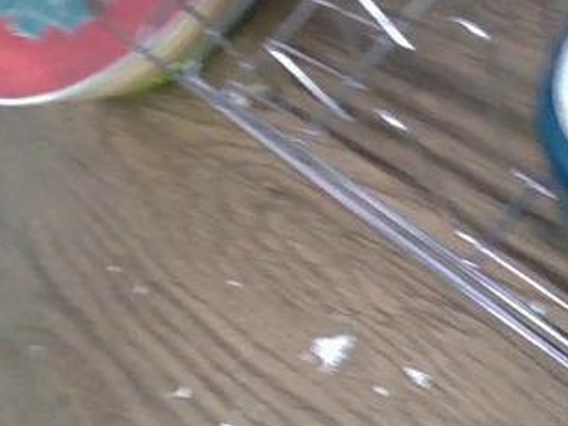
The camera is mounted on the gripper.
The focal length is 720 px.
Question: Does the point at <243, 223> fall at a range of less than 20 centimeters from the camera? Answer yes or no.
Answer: no

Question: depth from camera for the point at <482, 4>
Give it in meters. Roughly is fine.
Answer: about 0.35 meters

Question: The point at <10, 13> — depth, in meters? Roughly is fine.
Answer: about 0.48 meters

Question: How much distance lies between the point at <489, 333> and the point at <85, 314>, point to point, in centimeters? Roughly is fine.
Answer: about 22 centimeters

